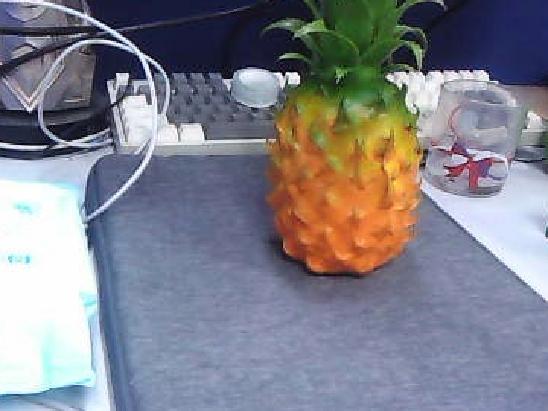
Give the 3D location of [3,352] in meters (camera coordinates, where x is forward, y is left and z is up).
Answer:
(0.319, 0.127, -0.069)

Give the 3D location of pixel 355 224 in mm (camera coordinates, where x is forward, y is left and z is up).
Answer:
(415, -48, -11)

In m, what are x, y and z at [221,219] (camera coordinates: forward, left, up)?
(0.506, 0.039, -0.011)

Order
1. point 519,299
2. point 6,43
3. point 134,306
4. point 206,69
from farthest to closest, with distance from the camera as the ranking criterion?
1. point 206,69
2. point 6,43
3. point 519,299
4. point 134,306

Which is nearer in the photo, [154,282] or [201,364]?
[201,364]

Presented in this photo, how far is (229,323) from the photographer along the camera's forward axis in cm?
38.8

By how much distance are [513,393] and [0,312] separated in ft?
0.858

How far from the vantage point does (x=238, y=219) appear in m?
0.510

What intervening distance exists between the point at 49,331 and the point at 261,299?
0.133 m

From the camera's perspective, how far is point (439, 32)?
83.5 centimetres

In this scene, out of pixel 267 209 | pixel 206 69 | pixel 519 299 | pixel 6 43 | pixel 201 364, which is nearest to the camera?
pixel 201 364

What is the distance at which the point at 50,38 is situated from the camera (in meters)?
0.604

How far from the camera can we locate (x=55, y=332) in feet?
1.087

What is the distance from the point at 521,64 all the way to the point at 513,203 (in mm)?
322

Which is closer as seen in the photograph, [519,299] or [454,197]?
[519,299]

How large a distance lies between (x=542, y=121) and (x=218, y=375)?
1.718ft

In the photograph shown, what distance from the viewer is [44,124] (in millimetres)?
620

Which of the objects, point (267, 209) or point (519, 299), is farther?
point (267, 209)

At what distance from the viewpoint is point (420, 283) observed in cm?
45.5

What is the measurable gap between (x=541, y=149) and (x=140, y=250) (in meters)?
0.481

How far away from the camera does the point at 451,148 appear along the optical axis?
0.642 meters

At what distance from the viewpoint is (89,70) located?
64.5 centimetres

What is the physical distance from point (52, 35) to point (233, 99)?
0.595 ft
